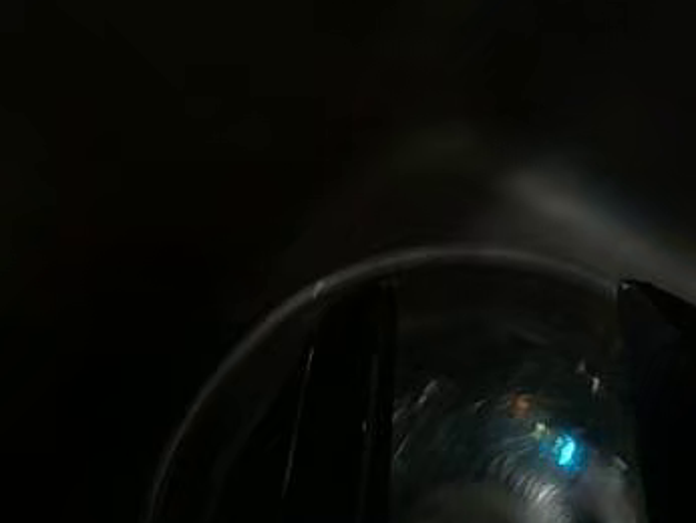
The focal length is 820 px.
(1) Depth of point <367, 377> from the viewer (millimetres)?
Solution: 86 mm.
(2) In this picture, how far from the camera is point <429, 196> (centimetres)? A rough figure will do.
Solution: 32 cm.
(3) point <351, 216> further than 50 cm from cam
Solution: No.
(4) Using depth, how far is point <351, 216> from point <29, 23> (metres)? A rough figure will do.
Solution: 0.16 m.
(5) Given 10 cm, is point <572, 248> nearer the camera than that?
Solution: No.
